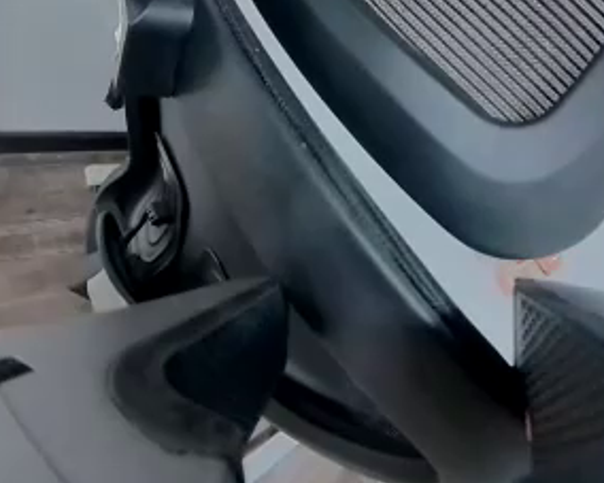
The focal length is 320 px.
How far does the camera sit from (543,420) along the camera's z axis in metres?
0.075

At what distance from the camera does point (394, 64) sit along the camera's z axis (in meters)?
0.087

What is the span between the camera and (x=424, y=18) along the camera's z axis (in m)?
0.078

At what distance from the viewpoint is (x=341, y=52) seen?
0.310 ft

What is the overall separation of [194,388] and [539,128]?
0.109m

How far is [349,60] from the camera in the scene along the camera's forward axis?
94 millimetres

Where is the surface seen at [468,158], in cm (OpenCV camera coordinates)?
(4.9, -2.3, 8.4)

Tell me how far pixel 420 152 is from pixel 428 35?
3.8 cm

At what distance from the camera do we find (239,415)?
0.095m

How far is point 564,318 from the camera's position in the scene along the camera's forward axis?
0.059 meters

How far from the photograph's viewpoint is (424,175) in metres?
0.096

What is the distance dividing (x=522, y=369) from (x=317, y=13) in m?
0.135

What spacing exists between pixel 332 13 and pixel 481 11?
0.169ft

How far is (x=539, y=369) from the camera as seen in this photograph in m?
0.074

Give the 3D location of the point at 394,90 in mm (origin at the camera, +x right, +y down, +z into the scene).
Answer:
(28, -47, 90)

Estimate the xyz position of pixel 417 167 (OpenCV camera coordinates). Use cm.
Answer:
(3.6, -2.3, 9.6)

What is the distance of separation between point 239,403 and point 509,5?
13.8 centimetres
